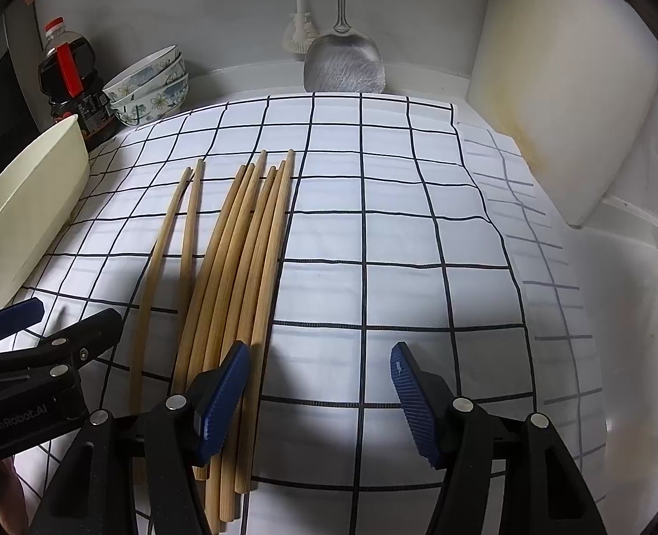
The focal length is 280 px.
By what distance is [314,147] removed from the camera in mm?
229

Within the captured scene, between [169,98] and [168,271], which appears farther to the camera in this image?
[169,98]

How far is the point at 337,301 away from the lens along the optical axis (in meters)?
0.144

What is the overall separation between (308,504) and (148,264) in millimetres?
169

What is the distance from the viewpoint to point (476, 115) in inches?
12.32

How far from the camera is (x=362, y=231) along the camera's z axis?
0.170 meters

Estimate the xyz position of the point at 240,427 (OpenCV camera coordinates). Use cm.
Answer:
(-3.9, 7.0, 10.4)

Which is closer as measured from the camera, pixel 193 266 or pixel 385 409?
pixel 385 409

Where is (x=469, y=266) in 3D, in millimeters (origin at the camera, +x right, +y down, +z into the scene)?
(85, -1, 153)

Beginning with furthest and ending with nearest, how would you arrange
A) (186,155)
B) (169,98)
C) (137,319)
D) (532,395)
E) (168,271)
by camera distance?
(169,98) → (186,155) → (168,271) → (137,319) → (532,395)

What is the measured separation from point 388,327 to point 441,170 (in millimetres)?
151

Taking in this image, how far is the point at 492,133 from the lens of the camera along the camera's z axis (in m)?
0.238

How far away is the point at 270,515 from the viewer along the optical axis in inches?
3.19

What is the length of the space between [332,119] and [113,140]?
0.970 feet

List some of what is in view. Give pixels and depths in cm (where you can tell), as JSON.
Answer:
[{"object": "bin", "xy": [24, 220]}, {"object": "loose chopsticks", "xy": [237, 265], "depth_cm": 15.4}]

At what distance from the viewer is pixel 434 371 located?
0.121m

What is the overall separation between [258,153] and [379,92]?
0.550 ft

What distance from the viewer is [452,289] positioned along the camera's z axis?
146 mm
